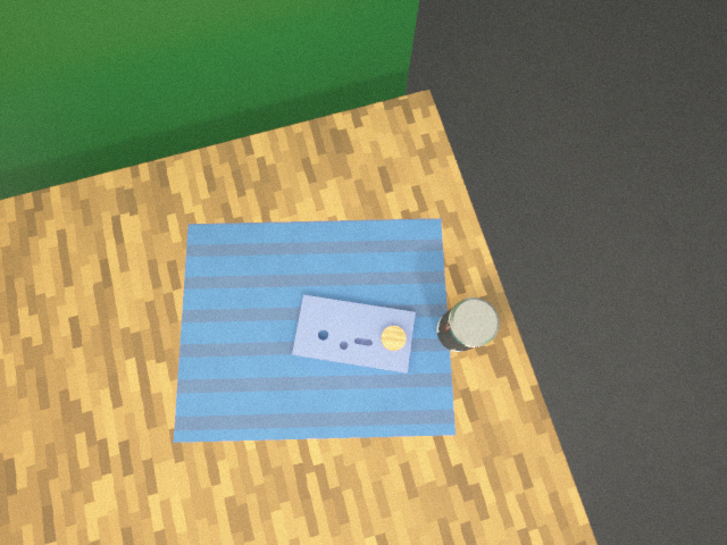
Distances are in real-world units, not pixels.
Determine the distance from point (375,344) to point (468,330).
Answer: 16.3 cm
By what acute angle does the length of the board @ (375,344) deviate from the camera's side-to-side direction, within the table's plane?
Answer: 9°
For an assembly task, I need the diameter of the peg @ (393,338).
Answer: 3.8 cm
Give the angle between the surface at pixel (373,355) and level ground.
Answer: 0°
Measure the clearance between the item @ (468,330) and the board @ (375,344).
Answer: 3.7 cm
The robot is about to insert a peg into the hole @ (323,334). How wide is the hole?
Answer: 1.7 cm
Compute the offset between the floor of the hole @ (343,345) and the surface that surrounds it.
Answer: 1.1 cm
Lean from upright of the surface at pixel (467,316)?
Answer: 90°
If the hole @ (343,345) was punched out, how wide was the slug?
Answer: 1.3 cm
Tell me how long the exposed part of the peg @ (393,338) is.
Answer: 0.9 cm
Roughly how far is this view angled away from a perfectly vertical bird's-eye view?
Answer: 13°
